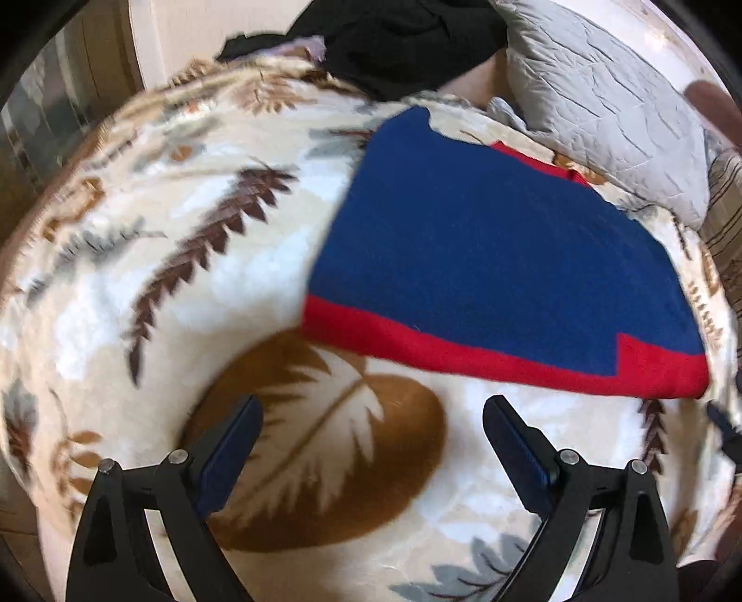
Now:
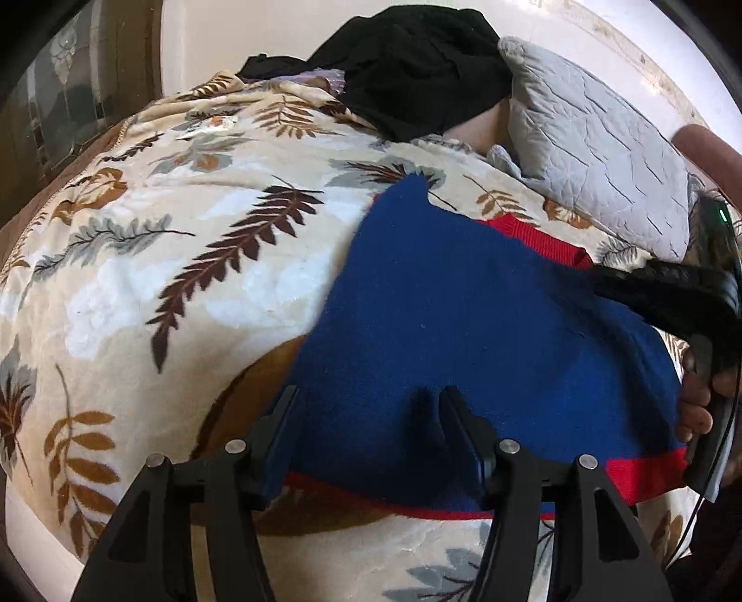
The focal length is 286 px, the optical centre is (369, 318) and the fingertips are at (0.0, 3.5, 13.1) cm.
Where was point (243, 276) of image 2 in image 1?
[212, 275]
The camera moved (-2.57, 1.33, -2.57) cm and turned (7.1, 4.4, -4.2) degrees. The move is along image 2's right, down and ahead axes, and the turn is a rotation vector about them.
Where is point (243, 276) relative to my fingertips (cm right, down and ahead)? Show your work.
In image 1: (212, 275)
Lens distortion: too large to triangulate
Depth by eye ≈ 18.6 cm
Right of the camera ≈ -8.9 cm
Down from the camera ≈ -3.0 cm
From the fingertips = (right, down, depth) - fingertips = (-8.9, -3.0, 18.6) - (0.0, 3.5, 13.1) = (-8.9, -6.5, 5.5) cm
Would closing now pinch that exact spot? no
